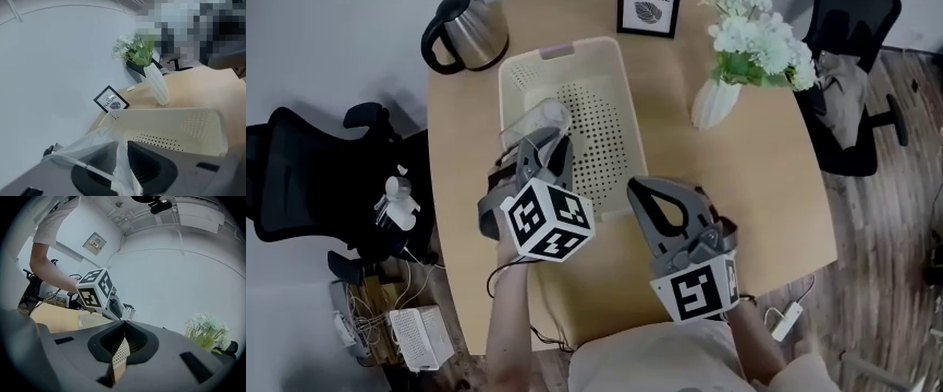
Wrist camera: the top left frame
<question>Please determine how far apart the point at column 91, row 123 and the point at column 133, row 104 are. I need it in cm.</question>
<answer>approximately 41 cm</answer>
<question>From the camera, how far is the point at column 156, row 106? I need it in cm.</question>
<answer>approximately 39 cm</answer>
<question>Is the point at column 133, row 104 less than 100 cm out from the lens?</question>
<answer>yes</answer>
